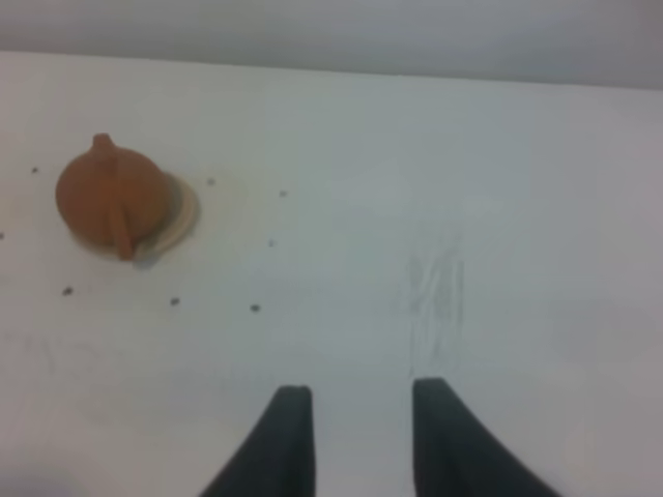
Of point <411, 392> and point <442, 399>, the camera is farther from point <411, 392>.
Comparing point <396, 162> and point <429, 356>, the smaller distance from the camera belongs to point <429, 356>.
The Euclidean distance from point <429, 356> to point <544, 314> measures 9.4cm.
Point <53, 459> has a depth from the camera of 39.4cm.
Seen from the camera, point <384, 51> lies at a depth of 69.0cm.
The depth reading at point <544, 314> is 45.8cm.
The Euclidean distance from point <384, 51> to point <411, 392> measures 41.7cm.
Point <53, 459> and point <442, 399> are 36.1cm apart.
